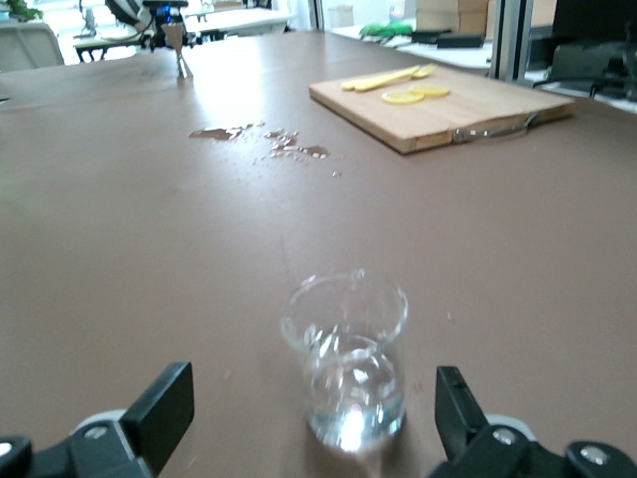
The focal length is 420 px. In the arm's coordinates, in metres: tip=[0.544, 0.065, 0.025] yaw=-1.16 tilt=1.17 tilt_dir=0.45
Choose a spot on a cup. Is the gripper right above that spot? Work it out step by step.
Cup: at (344, 319)
Spot straight below the gripper: (326, 417)
Gap right in the image ~ 0.008 m
Gap up in the image ~ 0.068 m
Image right, in the arm's axes = (cos(yaw), sin(yaw)) = (cos(-1.16), sin(-1.16)) = (0.399, -0.917)
Image up, in the arm's axes = (-sin(yaw), cos(yaw)) = (0.917, 0.399)
Move = gap right * image right + gap up * image up = 0.008 * (0.399, -0.917) + 0.068 * (0.917, 0.399) = (0.066, 0.020) m
New position = tip + move = (0.544, 0.065) + (0.066, 0.020) = (0.610, 0.085) m
Distance to move = sqrt(0.066**2 + 0.020**2) = 0.069 m
Lined up (within 0.02 m)? 0.069 >= 0.02, so no
